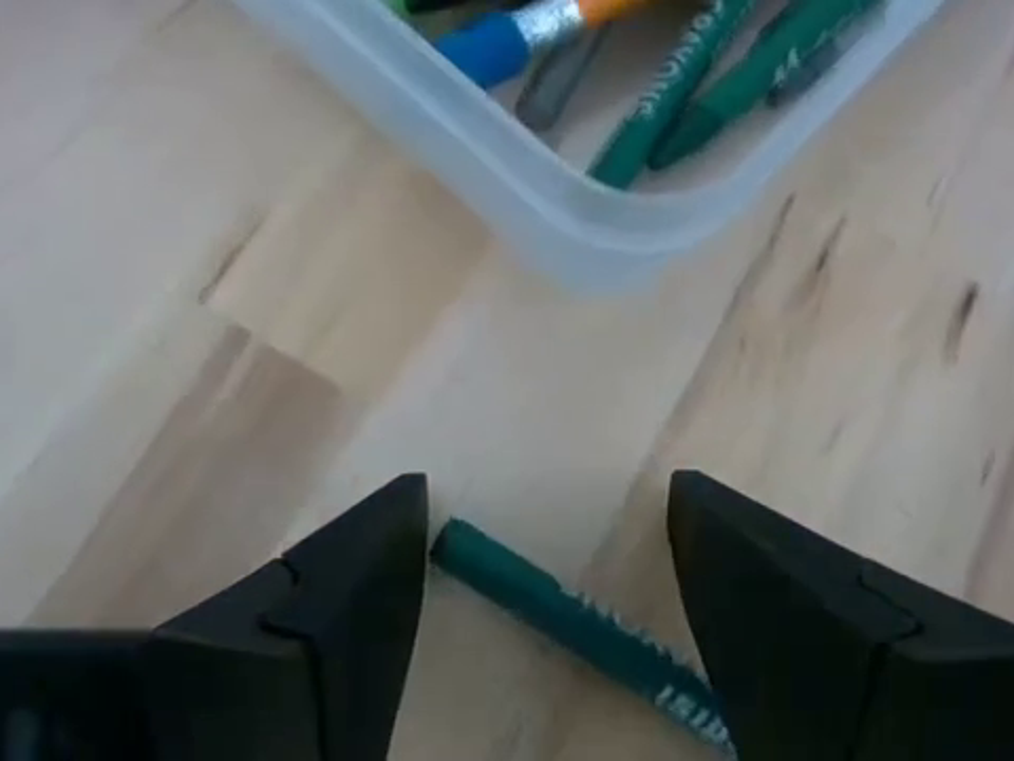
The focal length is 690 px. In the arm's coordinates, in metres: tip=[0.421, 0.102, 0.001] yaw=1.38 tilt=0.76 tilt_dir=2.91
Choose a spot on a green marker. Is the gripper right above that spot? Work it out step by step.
Green marker: pixel (581, 620)
Spot straight below the gripper: (552, 512)
Error right in the image ≈ 0.004 m
Error up in the image ≈ -0.017 m
Image right, in the arm's axes = (cos(yaw), sin(yaw)) = (cos(1.38), sin(1.38)) = (0.190, 0.982)
Image up, in the arm's axes = (-sin(yaw), cos(yaw)) = (-0.982, 0.190)
Move = error right · image right + error up · image up = 0.004 · (0.190, 0.982) + (-0.017) · (-0.982, 0.190) = (0.017, 0.001) m
New position = tip + move = (0.421, 0.102) + (0.017, 0.001) = (0.438, 0.103) m
Distance to move = √(0.017² + 0.001²) = 0.017 m
Lined up (within 0.02 m)? 0.017 < 0.02, so yes
